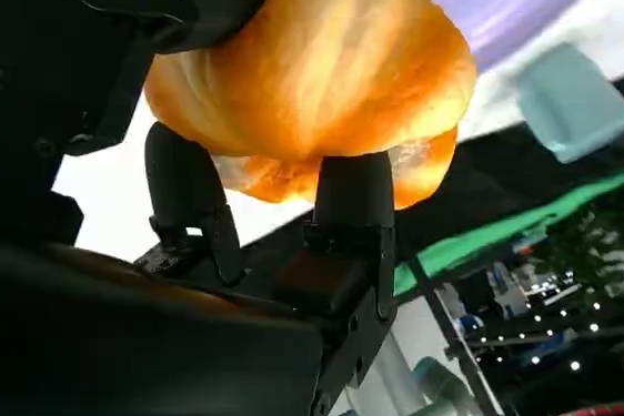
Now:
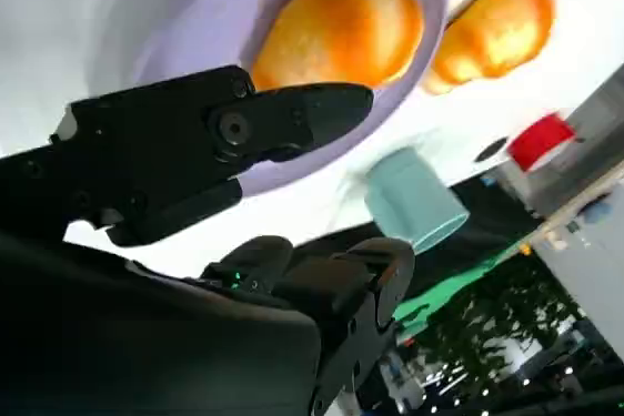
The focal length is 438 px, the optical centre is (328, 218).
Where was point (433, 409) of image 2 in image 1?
[537, 318]
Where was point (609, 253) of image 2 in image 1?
out of view
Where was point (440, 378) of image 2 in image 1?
[547, 289]
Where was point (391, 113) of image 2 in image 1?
[569, 4]
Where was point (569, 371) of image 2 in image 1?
out of view
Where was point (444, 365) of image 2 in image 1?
[553, 276]
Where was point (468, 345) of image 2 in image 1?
[584, 257]
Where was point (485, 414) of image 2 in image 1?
[595, 327]
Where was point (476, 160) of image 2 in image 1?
out of view
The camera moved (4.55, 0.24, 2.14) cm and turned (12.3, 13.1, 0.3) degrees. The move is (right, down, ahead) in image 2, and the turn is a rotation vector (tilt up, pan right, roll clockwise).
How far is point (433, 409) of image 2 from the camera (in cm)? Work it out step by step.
In image 1: (537, 318)
Lens distortion: small
Corrected for the turn = (537, 318) rotated by (-12.3, -13.1, -0.3) degrees = (435, 410)
Disparity in x = 435 - 433 = 2 px, too small to triangulate
Depth ~ 474.0 cm
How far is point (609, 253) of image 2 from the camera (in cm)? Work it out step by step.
In image 1: out of view, so can't triangulate
Depth ~ 225.2 cm
